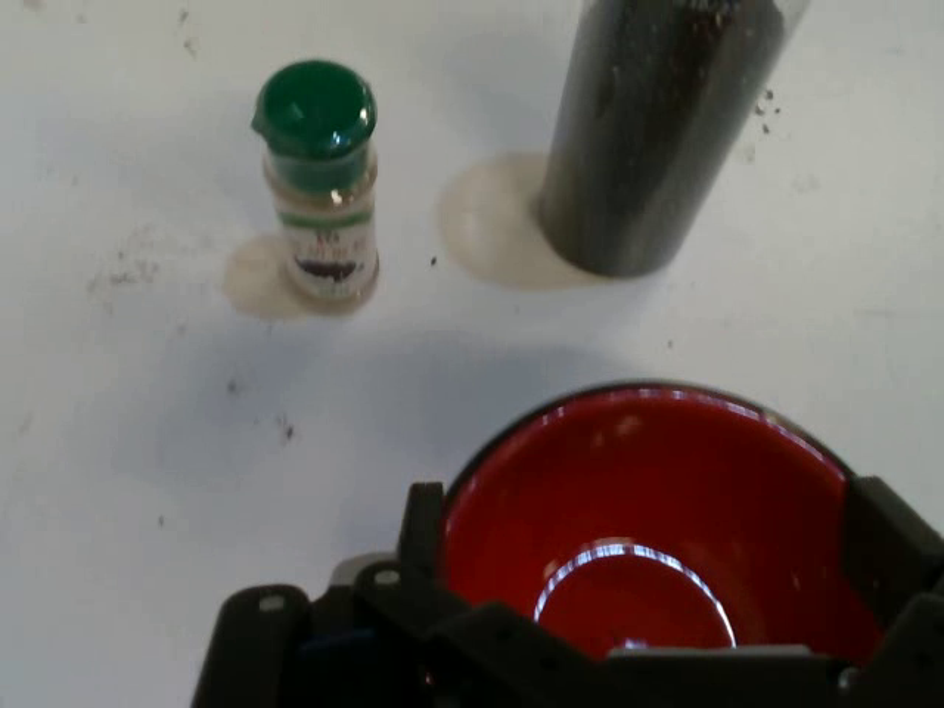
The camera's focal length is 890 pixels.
The red bowl lies at roughly 30.6 cm from the camera.
The span of the small spice bottle from edge to edge is 3.6 cm.
